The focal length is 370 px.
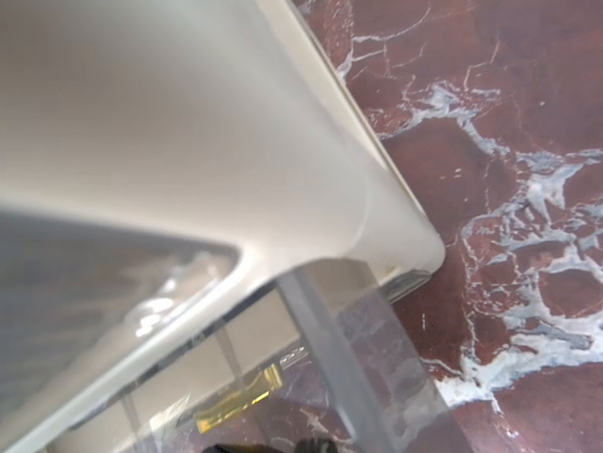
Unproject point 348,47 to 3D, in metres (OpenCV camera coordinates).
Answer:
(0.029, -0.099, 0.225)

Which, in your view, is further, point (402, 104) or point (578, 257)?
point (402, 104)

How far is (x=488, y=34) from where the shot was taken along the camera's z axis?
0.190m

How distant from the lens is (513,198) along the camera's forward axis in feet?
0.575

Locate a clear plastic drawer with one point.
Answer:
(365, 379)

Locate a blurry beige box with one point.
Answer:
(79, 93)

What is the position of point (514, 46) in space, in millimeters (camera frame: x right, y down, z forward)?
(105, -83, 184)

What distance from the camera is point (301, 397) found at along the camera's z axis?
8.30 inches

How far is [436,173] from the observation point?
19.3 cm

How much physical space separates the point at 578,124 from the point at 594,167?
2.0cm

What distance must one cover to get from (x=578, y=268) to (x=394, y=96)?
0.398 feet

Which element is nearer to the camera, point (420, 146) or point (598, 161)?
point (598, 161)

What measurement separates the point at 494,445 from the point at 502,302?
62 mm

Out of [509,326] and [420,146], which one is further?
[420,146]

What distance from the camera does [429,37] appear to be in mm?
204

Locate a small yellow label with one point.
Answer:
(246,396)

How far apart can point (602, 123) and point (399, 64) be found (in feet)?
0.331

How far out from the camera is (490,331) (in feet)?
0.565

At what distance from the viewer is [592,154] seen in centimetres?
16.4

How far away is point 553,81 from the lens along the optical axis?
0.174 m
